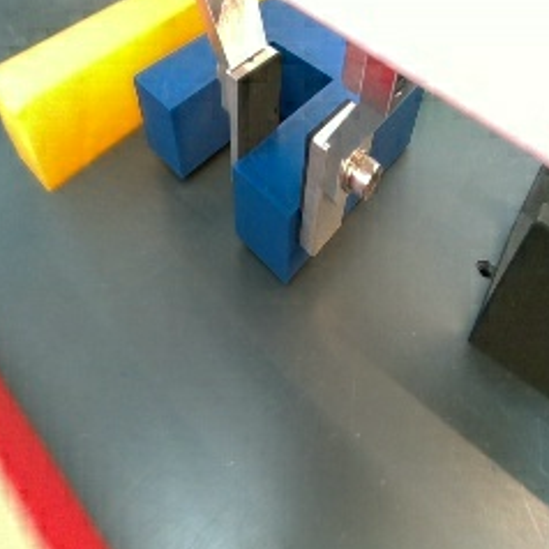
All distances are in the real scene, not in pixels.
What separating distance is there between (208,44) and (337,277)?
0.126 m

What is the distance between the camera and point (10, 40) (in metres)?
0.220

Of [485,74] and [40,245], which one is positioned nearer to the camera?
[485,74]

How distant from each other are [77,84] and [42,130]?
0.024 metres

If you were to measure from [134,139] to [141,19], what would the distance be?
4.9 centimetres

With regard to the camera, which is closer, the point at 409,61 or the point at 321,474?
the point at 409,61

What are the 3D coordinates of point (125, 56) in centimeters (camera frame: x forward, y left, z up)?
(18.8, 8.0, 8.8)

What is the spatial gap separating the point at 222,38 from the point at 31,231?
0.118m

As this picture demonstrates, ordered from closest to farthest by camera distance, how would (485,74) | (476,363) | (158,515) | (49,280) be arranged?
(485,74) → (158,515) → (476,363) → (49,280)

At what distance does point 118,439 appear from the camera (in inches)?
4.83

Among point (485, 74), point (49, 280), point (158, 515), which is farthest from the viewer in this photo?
point (49, 280)

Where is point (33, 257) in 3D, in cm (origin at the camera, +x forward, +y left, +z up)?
(16.3, 11.3, 0.6)

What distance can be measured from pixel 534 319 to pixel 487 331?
1.6 centimetres

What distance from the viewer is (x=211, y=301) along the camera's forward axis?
5.91 inches

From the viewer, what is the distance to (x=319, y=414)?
0.127 metres

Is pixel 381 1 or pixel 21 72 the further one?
pixel 21 72

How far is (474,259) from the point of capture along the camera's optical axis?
0.160 metres

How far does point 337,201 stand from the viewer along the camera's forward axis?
135 millimetres

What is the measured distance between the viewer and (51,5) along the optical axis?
234 millimetres

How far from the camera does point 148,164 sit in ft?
0.635

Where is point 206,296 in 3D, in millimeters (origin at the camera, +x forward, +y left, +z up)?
(151, 29, -7)

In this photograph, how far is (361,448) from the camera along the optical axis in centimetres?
12.1

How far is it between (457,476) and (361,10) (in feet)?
0.352
